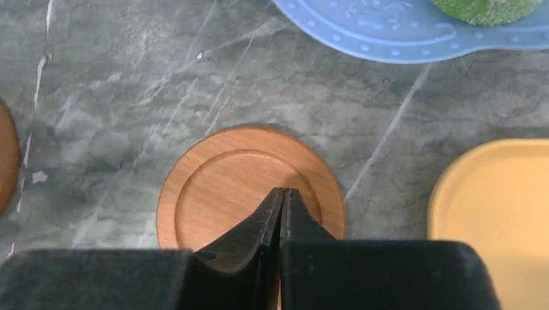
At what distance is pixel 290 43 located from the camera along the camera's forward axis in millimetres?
161

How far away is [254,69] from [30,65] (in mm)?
119

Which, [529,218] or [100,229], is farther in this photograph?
[100,229]

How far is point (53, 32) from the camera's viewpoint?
0.591 feet

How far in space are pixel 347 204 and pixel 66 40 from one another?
16.7cm

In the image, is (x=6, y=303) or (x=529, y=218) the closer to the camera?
(x=6, y=303)

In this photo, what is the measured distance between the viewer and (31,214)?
18.1 centimetres

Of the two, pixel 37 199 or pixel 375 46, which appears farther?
pixel 37 199

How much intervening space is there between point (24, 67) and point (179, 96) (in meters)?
0.086

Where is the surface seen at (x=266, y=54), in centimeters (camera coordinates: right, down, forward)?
(-0.4, -4.9, 16.3)

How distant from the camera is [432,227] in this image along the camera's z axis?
0.462 feet

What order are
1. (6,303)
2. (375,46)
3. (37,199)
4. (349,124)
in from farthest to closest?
(37,199)
(349,124)
(375,46)
(6,303)

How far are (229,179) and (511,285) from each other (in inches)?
5.44

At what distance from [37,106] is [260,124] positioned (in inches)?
4.68

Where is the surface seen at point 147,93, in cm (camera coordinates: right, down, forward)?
(-6.4, -3.1, 17.2)

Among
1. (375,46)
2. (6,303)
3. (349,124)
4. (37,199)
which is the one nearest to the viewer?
(6,303)

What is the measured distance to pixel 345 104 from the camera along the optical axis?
0.157 metres

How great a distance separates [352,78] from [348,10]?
0.030 metres

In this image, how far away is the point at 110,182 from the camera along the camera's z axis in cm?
17.4

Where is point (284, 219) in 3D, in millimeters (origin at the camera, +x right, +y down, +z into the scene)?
(3, 20, 105)

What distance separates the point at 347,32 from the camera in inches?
5.45

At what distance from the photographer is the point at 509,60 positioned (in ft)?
0.478

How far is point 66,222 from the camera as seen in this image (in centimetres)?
17.8
